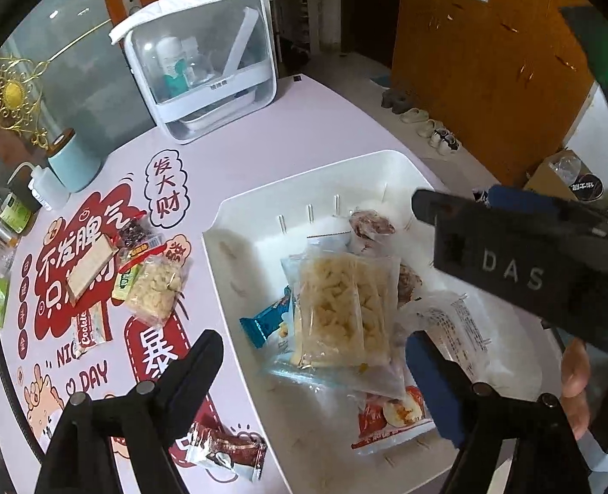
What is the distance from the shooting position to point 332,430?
220mm

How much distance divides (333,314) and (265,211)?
15.2 cm

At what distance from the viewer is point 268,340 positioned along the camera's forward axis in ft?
0.83

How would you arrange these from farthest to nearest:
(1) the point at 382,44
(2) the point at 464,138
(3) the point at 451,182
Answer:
1. (1) the point at 382,44
2. (2) the point at 464,138
3. (3) the point at 451,182

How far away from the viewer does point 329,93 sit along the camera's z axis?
534mm

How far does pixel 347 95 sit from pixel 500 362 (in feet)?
6.99

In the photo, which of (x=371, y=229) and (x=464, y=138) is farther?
(x=464, y=138)

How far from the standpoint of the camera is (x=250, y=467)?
0.638 ft

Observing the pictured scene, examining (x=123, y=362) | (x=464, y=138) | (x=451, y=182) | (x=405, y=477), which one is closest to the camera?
(x=405, y=477)

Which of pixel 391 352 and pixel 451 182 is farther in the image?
pixel 451 182

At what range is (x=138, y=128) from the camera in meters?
0.55

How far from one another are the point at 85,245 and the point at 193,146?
0.28 metres

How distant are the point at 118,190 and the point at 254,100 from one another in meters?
0.33

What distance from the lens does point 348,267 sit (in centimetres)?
22.5

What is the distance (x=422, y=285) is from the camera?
28.6cm

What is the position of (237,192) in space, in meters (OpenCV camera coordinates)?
(-0.101, -0.083, 0.389)

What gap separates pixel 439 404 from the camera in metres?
0.07

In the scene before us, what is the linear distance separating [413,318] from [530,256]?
17.8cm

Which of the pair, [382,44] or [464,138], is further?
[382,44]

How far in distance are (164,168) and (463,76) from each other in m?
1.70

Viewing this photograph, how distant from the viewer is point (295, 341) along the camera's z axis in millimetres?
227

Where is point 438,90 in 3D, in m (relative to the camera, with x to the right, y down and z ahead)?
(0.901, -1.087, 1.407)

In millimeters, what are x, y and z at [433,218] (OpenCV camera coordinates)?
(68, -16, 127)
